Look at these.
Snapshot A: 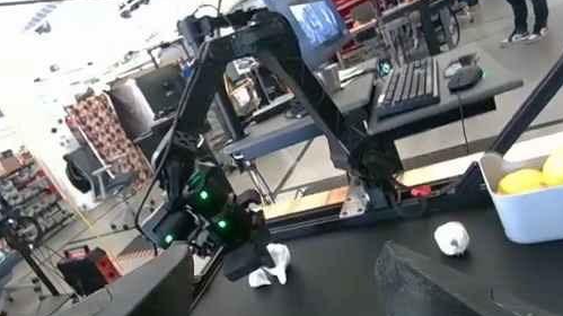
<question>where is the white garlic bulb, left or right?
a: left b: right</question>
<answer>b</answer>
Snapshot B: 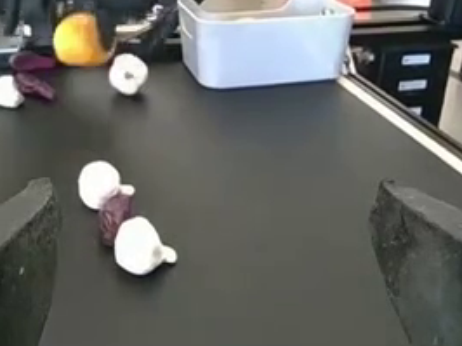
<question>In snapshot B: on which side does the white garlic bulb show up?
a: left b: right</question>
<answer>a</answer>
